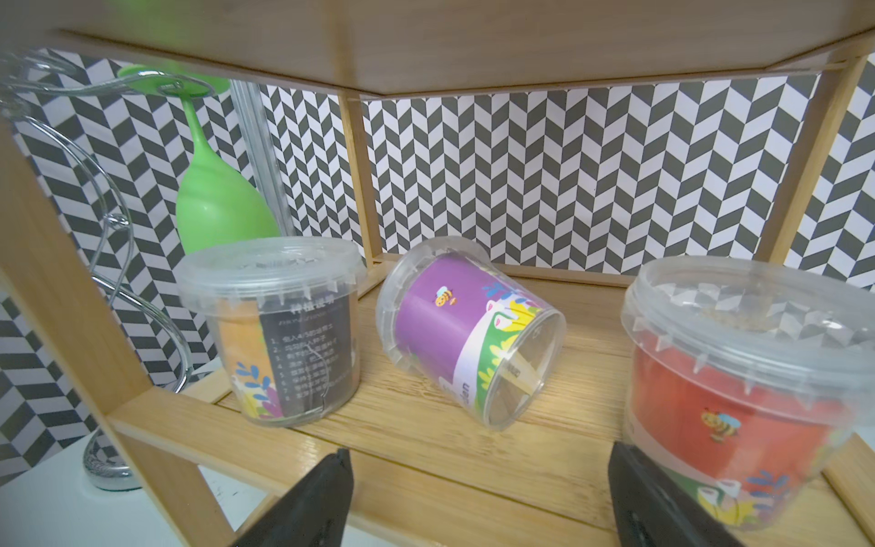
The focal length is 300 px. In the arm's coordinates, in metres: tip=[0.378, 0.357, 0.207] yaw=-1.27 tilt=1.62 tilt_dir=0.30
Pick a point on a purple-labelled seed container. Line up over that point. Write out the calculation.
Purple-labelled seed container: at (466, 327)
Spot straight below the gripper: (466, 508)
Offset right in the image ≈ 0.002 m
Offset up in the image ≈ 0.042 m
Image right, in the arm's axes = (cos(yaw), sin(yaw)) = (cos(-1.27), sin(-1.27)) = (0.296, -0.955)
Image up, in the arm's axes = (-sin(yaw), cos(yaw)) = (0.955, 0.296)
Move = offset right * image right + offset up * image up = 0.002 * (0.296, -0.955) + 0.042 * (0.955, 0.296) = (0.041, 0.011) m
Goal = tip + move = (0.378, 0.357) + (0.041, 0.011) = (0.419, 0.368) m
Length of the move = sqrt(0.041^2 + 0.011^2) = 0.042 m
Lined up to begin with (within 0.02 m)? 0.042 >= 0.02, so no
